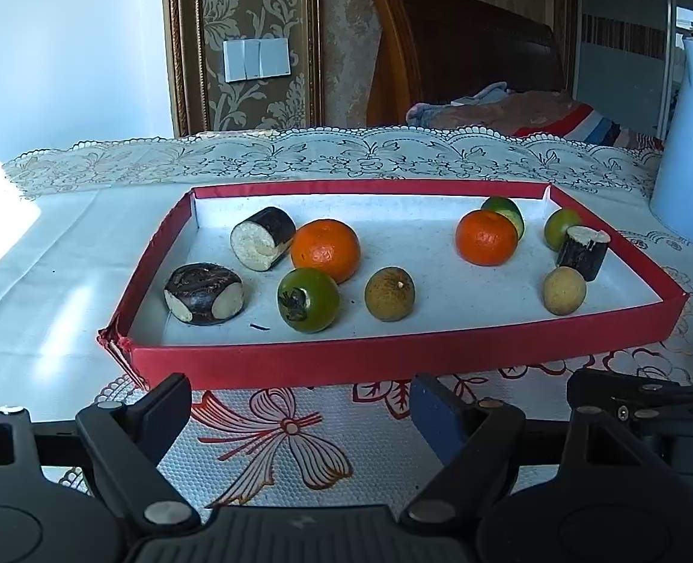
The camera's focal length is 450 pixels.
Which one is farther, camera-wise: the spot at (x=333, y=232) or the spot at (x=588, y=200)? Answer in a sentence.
It's the spot at (x=588, y=200).
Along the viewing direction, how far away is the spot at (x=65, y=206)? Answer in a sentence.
It's about 38.7 cm away.
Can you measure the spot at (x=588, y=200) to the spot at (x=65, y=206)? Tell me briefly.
55.2 cm or so.
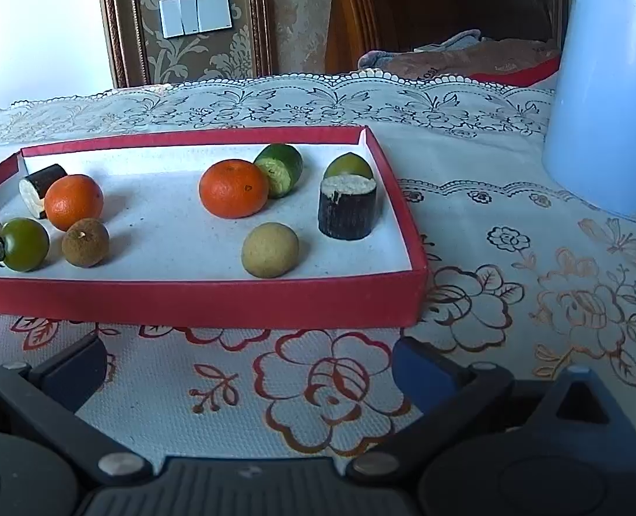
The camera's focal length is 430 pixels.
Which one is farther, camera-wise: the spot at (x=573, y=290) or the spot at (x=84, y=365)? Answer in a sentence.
It's the spot at (x=573, y=290).
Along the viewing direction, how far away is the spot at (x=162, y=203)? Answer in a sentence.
It's about 29.9 cm away.
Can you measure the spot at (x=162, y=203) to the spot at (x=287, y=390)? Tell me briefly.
18.5 cm or so.
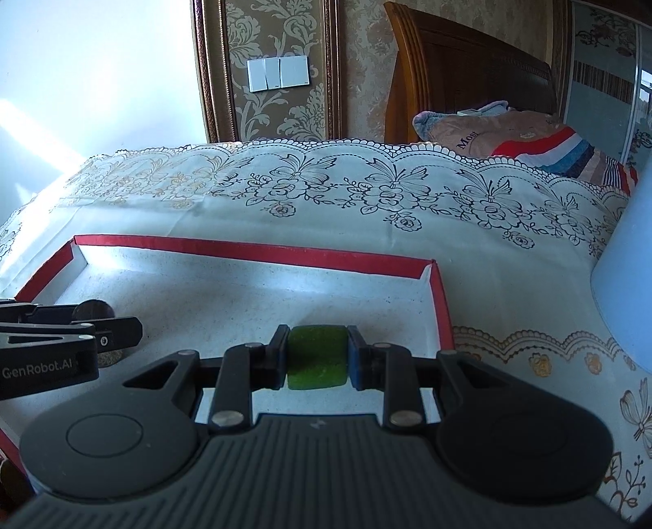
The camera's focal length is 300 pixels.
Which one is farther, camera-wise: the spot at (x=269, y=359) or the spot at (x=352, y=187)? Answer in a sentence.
It's the spot at (x=352, y=187).
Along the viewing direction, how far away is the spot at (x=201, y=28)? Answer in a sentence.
It's about 52.2 cm away.
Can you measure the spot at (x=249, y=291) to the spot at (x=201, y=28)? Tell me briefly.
68.4 cm or so.
